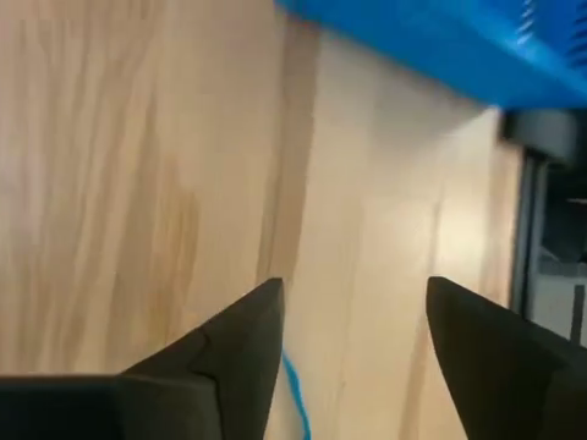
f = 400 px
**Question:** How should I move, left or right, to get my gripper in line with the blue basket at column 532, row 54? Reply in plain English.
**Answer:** The lateral correction needed for the blue basket is to the right.

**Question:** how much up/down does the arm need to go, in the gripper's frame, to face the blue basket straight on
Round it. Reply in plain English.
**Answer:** The vertical component of the blue basket's offset from the gripper axis, in the wrist image, is 6 cm up.

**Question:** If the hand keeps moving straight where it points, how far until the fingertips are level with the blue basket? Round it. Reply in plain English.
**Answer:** The along-axis distance from the fingertips to the blue basket works out to 5 cm.

